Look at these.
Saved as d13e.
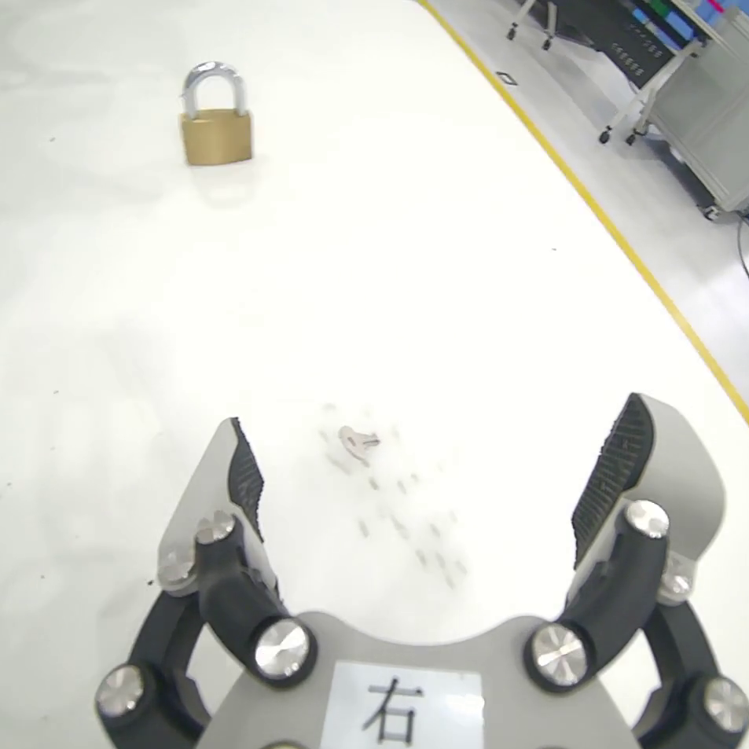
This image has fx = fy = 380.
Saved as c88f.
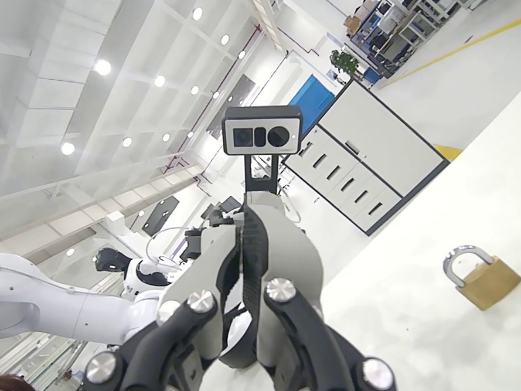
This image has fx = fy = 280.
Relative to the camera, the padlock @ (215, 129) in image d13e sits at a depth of 23.2 cm.
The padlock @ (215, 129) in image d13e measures 4.3 cm across.
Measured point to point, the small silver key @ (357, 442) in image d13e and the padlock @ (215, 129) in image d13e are 22.1 cm apart.
